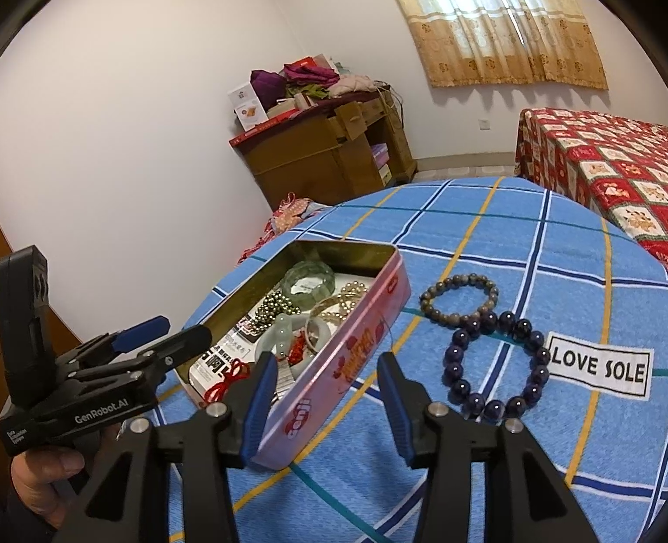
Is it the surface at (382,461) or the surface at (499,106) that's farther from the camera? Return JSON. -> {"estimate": "surface at (499,106)"}
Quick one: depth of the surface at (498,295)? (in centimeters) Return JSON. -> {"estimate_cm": 19.1}
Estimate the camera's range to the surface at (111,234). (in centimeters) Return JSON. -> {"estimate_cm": 80.5}
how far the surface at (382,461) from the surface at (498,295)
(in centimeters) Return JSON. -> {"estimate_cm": 15.6}
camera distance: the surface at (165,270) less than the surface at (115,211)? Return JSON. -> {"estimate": false}
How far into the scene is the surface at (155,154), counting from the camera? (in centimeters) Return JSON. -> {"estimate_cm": 93.2}
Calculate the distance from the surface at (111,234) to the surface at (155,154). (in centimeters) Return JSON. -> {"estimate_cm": 41.3}
